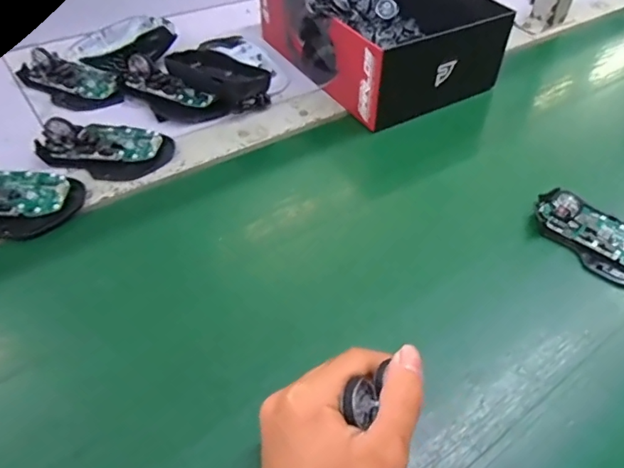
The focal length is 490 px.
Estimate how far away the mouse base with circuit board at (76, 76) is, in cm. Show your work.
Opposite edges: (22, 64), (123, 100)
Actual size ≈ 11.2 cm
Size in the image = sqrt((123 - 22)^2 + (100 - 64)^2) = 107 px
Distance = focal length * actual size / size in the image = 490 * 11.2 / 107 = 51.3 cm
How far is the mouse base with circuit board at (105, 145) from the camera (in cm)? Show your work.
Opposite edges: (34, 141), (172, 159)
Actual size ≈ 12.6 cm
Size in the image = sqrt((172 - 34)^2 + (159 - 141)^2) = 139 px
Distance = focal length * actual size / size in the image = 490 * 12.6 / 139 = 44.4 cm
